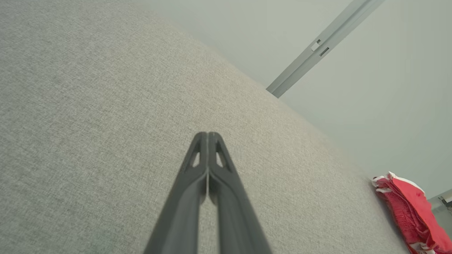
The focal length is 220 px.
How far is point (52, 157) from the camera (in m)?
0.15
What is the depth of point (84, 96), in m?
0.20
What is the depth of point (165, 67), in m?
0.29
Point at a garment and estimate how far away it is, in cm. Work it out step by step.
Pixel: (416, 224)
Edge pixels: (404, 239), (436, 220)
Apparent size = sqrt((436 - 404)**2 + (239 - 220)**2) = 37 px
Real size ~ 6.5 cm
Distance from the camera = focal length * real size / apparent size = 220 * 6.5 / 37 = 38.6 cm
